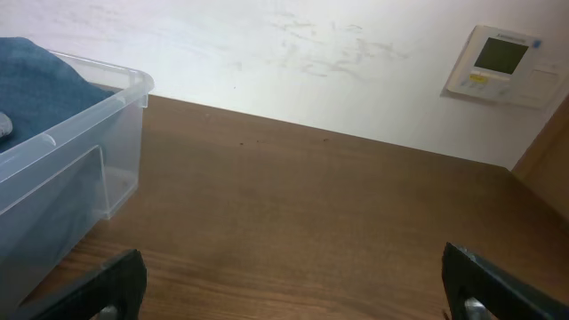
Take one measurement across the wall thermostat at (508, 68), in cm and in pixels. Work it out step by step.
True span ≈ 13.2 cm
Edges: (501, 101), (516, 33)
Apparent span = sqrt((516 - 501)^2 + (101 - 33)^2) = 70 px
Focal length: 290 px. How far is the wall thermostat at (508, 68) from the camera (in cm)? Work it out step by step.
Depth = focal length * true span / apparent span = 290 * 13.2 / 70 = 54.7 cm
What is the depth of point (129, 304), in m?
0.083
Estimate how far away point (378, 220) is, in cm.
40.6
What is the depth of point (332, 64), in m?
0.576
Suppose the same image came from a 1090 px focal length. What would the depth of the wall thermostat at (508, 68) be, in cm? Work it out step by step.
Depth = focal length * true span / apparent span = 1090 * 13.2 / 70 = 205.5 cm
